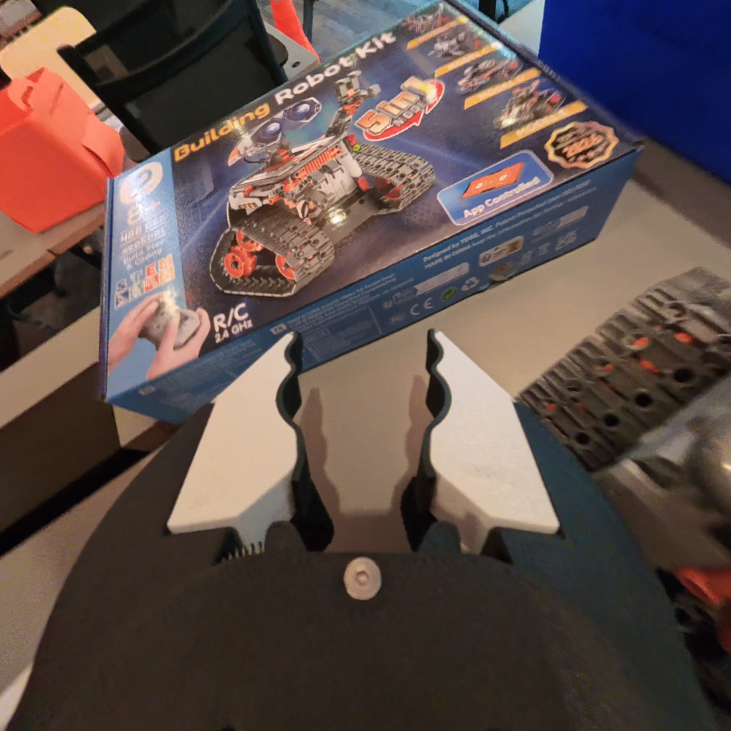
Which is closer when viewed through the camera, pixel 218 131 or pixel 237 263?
pixel 237 263

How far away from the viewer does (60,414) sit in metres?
0.261

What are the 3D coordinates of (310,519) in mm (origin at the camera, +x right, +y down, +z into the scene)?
(-32, 89, 177)

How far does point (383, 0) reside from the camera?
251.3 centimetres

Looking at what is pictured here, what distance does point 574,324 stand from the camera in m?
0.184

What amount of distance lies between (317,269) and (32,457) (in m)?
0.288

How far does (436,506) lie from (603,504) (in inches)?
1.35

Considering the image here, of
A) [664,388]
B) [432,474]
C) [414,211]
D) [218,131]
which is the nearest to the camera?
[432,474]

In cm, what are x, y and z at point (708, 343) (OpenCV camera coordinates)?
(10.8, -0.7, 9.6)

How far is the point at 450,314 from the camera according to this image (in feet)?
0.679

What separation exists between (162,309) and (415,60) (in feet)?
0.799

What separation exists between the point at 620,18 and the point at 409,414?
0.910ft

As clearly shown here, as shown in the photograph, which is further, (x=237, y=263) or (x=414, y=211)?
(x=237, y=263)

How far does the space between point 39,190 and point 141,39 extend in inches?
28.19

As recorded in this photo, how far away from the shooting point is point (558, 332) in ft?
0.605

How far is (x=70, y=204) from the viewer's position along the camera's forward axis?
1106 millimetres

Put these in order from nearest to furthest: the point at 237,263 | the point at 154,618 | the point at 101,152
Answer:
the point at 154,618 → the point at 237,263 → the point at 101,152

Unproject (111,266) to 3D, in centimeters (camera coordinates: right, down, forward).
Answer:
(-18.4, -7.1, 22.2)

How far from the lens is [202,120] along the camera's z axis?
89.0cm

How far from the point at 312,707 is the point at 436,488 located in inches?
1.62

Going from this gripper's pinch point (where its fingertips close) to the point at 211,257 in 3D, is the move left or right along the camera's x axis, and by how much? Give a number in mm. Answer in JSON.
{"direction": "left", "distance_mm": 99}

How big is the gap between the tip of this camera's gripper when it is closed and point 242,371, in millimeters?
91

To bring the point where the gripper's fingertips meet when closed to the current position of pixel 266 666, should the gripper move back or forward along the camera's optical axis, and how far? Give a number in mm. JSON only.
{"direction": "back", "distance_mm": 111}

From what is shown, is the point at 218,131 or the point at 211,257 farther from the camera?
the point at 218,131

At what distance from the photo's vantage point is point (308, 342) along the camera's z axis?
0.191 meters

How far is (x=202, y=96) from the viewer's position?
82.4cm

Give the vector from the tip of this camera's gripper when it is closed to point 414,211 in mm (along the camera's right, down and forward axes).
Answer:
(27, -69, 17)
